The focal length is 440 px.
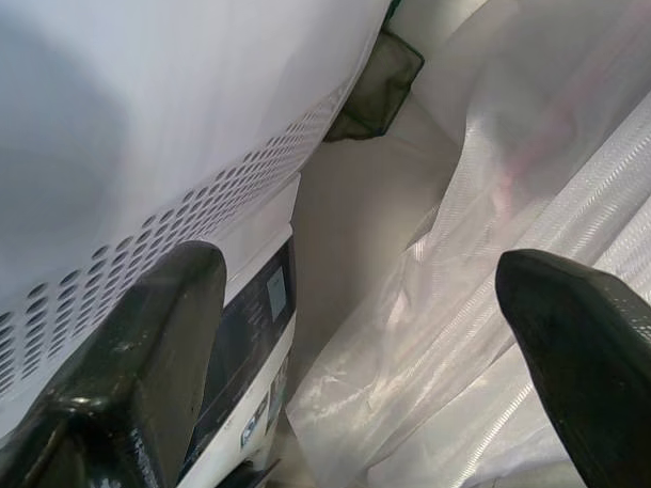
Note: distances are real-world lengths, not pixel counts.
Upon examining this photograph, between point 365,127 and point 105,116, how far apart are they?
0.318m

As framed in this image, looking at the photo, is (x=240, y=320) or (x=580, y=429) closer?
(x=580, y=429)

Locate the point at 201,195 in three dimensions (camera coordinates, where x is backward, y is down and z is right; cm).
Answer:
(-14.7, -1.6, -4.2)

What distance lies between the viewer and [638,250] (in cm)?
24.9

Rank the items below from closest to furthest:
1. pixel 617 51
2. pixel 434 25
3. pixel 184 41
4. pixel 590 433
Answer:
pixel 590 433
pixel 184 41
pixel 617 51
pixel 434 25

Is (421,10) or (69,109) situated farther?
(421,10)

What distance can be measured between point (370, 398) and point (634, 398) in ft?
1.321

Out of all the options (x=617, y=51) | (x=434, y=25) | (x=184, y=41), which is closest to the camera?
(x=184, y=41)

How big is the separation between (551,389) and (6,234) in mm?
106

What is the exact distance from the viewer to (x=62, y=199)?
0.088 meters

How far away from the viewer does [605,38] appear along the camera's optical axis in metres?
0.246

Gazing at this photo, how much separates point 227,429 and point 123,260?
238 mm

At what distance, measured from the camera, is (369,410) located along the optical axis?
0.443m

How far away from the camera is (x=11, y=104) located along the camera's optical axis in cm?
6.8

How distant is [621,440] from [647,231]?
23.1 cm

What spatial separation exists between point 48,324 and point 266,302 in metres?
0.225

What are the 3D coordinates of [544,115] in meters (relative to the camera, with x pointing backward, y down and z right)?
(-0.279, -0.085, 0.145)

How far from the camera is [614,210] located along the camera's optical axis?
249mm

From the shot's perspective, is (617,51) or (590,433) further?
(617,51)

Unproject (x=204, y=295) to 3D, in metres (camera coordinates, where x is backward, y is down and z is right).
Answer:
(-0.083, 0.010, -0.023)

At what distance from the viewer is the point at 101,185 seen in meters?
0.097

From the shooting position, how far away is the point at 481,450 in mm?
365

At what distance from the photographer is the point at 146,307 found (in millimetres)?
67
